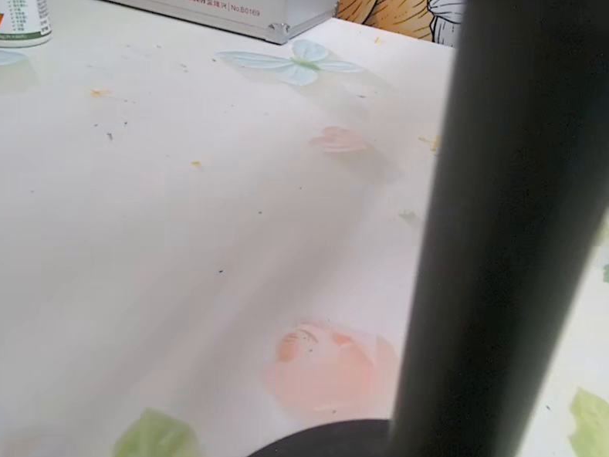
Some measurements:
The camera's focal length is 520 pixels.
So how far away from us is the spot at (342, 275) in this picture?
=> 22.2 centimetres
So how far away from us is the spot at (242, 319) in this picture?
=> 20.1 centimetres
So how far away from us is the spot at (59, 123) in this picture?
=> 32.1 centimetres
So how far away from us is the spot at (122, 264) in this picture?
=> 22.5 centimetres
So how far away from us is the spot at (353, 186) in this picture?
=> 28.5 centimetres
So how far away from us is the spot at (92, 91) in this picture?
=> 35.8 centimetres
In this picture, how far from the camera is the spot at (285, 69)?
=> 42.9 centimetres
What distance is there between the spot at (342, 275) and the spot at (353, 186)?
=> 7.5 centimetres
